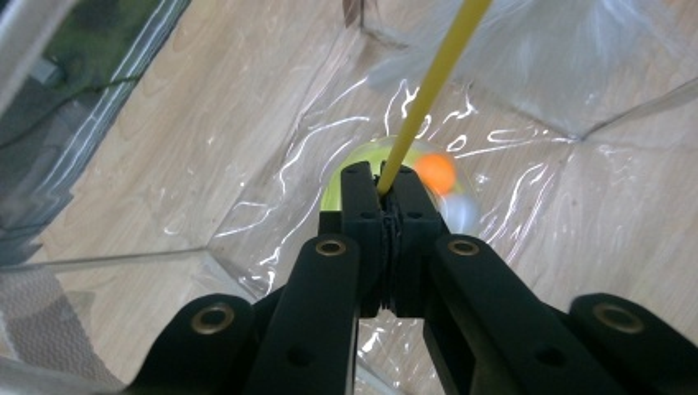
I'd like to know which is nearer the camera: point <285, 73> or point <409, 249>.
point <409, 249>

What depth would a depth sensor at the camera report for point <675, 236>? Give it in centimeters.
roughly 25.8 cm

From this vantage point, how far off is point <150, 22>? Give it in centimeters.
roughly 32.0 cm

Estimate depth: point <616, 257>. Give it in centimeters.
roughly 25.9 cm

How far does the camera sit from point <348, 32>? Give it in centimeters.
roughly 30.2 cm

